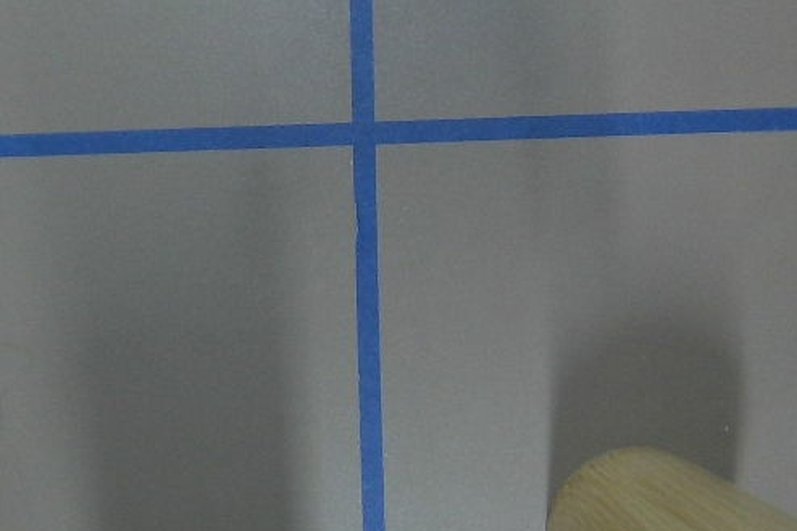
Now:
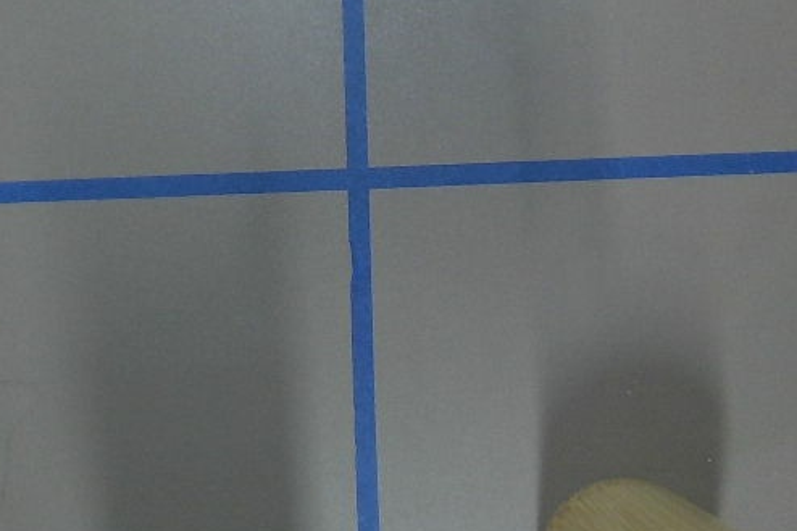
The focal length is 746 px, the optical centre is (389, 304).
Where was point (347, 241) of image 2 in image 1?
[352, 199]
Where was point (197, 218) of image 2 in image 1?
[195, 174]
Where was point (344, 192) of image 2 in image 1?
[349, 148]
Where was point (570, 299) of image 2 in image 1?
[584, 261]
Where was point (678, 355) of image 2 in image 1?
[696, 320]
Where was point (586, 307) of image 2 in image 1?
[601, 269]
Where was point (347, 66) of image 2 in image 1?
[353, 15]
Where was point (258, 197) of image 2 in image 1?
[259, 153]
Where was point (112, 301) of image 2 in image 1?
[106, 260]
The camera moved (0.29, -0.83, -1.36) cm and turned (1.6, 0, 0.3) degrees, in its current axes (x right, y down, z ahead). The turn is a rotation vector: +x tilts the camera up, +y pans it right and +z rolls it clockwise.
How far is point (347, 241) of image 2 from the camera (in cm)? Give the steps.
Match in image 1: (352, 199)
Lens distortion: small
Corrected for the turn = (352, 199) rotated by (-1.6, 0, -0.3) degrees = (352, 220)
Disparity in y = 220 - 241 = -21 px
Pixels from centre = 220 - 304 = -84 px
Depth = (focal length * move down - pixels from centre * move ahead) / disparity = (746 * (-0.83) - (-84) * (-1.36)) / (-21) = (-619.18 - 114.24) / (-21) = -733.42 / (-21) = 34.9 cm
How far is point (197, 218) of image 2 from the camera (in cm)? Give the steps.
Match in image 1: (195, 174)
Lens distortion: small
Corrected for the turn = (195, 174) rotated by (-1.6, 0, -0.3) degrees = (195, 196)
Disparity in y = 196 - 218 = -22 px
Pixels from centre = 196 - 304 = -108 px
Depth = (focal length * move down - pixels from centre * move ahead) / disparity = (746 * (-0.83) - (-108) * (-1.36)) / (-22) = (-619.18 - 146.88) / (-22) = -766.06 / (-22) = 34.8 cm
